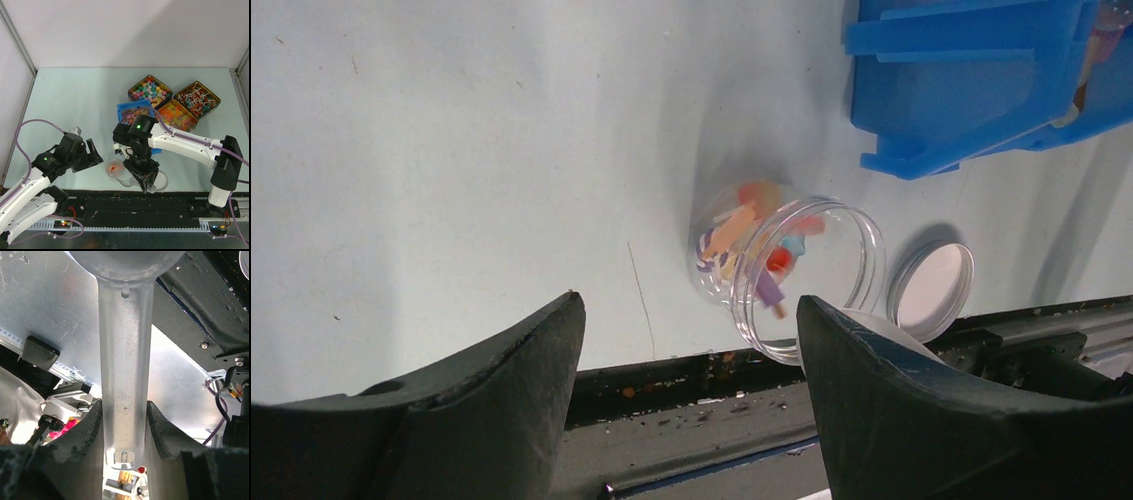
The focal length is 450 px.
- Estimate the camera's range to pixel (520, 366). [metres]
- 0.097 meters.
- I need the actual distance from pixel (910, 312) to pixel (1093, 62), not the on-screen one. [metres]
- 0.194 meters.
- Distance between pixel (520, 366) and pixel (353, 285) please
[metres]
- 0.130 meters.
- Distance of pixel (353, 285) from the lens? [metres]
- 0.179 meters.
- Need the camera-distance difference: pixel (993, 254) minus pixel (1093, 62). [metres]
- 0.135 meters.
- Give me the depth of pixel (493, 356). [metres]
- 0.092 meters.
